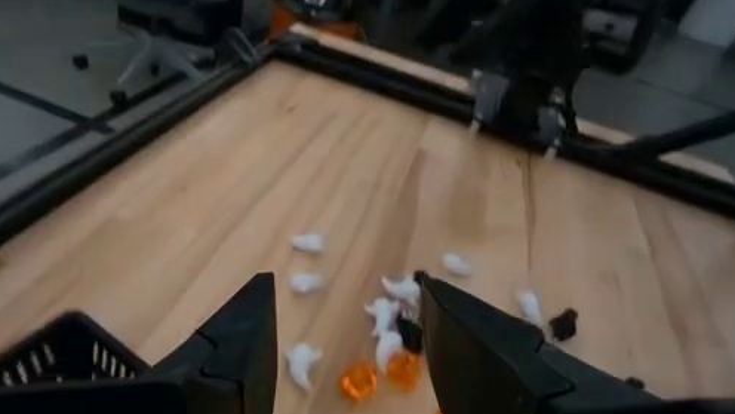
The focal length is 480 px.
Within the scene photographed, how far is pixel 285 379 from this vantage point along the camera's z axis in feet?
0.989

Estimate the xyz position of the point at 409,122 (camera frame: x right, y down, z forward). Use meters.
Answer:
(0.056, -0.114, 0.662)

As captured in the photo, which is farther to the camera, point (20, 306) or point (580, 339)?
point (580, 339)

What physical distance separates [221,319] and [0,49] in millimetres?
3021

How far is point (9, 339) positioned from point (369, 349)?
22.8 centimetres

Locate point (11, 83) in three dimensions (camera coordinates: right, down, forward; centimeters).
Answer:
(-164.6, -57.0, 209.8)

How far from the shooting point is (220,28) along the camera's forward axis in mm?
2669

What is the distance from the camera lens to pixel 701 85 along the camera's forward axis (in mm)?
4553

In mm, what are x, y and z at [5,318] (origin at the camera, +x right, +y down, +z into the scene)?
(-226, 69, 279)

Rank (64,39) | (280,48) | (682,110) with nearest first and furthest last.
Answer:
(280,48) < (64,39) < (682,110)

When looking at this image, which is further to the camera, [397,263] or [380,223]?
[380,223]

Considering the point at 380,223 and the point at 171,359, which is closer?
the point at 171,359

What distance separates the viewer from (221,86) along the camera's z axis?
0.588 meters

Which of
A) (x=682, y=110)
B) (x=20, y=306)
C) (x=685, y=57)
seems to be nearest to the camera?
(x=20, y=306)

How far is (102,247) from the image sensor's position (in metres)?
0.346

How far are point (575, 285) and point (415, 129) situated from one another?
0.285 m

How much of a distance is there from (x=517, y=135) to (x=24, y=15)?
3185 mm

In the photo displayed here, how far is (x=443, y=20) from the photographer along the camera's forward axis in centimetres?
32.5

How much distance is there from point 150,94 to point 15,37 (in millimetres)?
907

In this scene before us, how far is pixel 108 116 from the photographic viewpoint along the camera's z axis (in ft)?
6.821

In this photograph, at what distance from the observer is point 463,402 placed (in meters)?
0.083

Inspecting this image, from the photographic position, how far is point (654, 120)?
11.418ft

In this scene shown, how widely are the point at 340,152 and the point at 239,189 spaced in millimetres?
143
